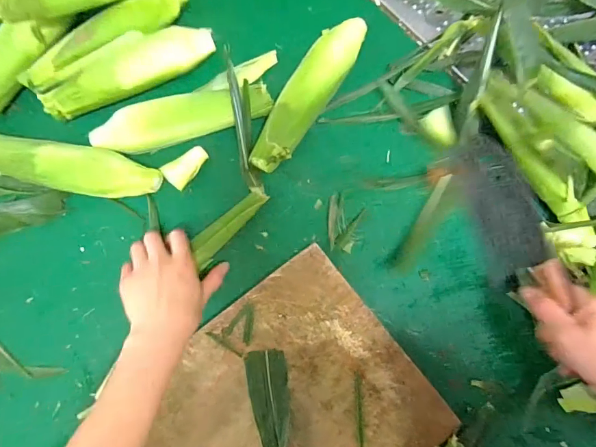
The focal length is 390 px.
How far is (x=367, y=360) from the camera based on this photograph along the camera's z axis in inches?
17.39

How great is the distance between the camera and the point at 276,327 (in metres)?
0.450

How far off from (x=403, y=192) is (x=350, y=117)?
0.124 meters

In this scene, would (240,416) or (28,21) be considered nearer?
(240,416)

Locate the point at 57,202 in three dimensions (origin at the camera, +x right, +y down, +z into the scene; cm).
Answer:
(-30.7, -2.6, 49.5)

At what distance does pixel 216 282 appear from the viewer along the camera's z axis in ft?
1.494

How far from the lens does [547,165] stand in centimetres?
44.9

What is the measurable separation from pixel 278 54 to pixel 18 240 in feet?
1.381

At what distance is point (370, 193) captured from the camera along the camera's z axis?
49.7 cm

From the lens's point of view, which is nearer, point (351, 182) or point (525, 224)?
point (525, 224)

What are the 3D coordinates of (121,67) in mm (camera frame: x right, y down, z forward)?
(-225, -199, 494)

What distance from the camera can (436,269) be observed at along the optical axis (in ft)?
1.564

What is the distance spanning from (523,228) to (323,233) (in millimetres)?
222

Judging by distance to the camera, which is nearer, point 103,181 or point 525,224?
point 525,224

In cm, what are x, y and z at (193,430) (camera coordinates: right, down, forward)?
(-11.5, 22.9, 42.7)

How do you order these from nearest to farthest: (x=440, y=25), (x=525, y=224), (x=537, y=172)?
(x=525, y=224) → (x=537, y=172) → (x=440, y=25)

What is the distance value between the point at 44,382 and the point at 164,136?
0.324 m

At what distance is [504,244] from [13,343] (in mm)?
587

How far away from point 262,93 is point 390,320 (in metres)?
0.327

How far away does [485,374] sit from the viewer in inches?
17.64

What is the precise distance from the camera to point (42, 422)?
0.440 metres

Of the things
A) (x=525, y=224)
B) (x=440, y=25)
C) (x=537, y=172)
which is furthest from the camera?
(x=440, y=25)

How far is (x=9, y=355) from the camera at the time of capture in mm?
458
